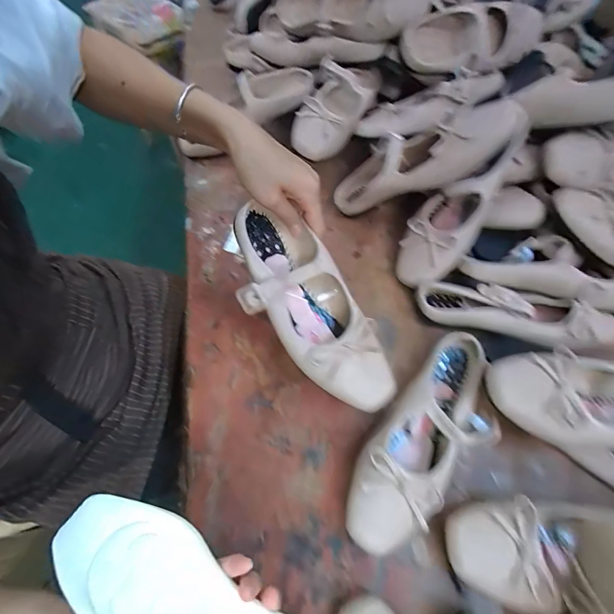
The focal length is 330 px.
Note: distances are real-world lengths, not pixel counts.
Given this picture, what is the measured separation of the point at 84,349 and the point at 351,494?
0.340 meters

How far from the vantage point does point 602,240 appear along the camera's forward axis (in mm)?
393

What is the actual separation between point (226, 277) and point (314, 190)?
0.648ft

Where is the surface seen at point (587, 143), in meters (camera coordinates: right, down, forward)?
(0.322, -0.188, 0.381)

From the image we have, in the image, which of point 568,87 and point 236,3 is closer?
point 568,87

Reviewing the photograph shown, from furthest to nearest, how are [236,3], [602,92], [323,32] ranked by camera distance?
[236,3], [323,32], [602,92]

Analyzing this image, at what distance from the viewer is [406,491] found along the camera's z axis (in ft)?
0.982

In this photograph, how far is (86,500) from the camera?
25.6 centimetres

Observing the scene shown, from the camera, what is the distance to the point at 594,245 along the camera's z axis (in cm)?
39.8

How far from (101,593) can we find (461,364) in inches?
15.28

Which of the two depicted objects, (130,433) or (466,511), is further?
(130,433)

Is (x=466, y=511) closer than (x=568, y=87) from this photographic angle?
Yes

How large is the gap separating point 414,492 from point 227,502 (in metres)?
0.183

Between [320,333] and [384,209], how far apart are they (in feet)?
0.846

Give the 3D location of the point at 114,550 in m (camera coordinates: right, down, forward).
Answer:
(-0.141, 0.178, 0.242)

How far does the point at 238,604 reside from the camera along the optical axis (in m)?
0.231

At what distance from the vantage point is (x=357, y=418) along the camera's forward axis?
14.67 inches

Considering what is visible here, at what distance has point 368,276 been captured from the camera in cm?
47.3

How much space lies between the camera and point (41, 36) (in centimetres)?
25.2

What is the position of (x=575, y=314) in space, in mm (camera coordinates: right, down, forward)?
(316, 9, 390)

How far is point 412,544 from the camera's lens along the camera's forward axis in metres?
0.317

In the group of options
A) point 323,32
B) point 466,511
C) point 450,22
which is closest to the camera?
point 466,511

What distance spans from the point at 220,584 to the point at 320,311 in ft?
0.794
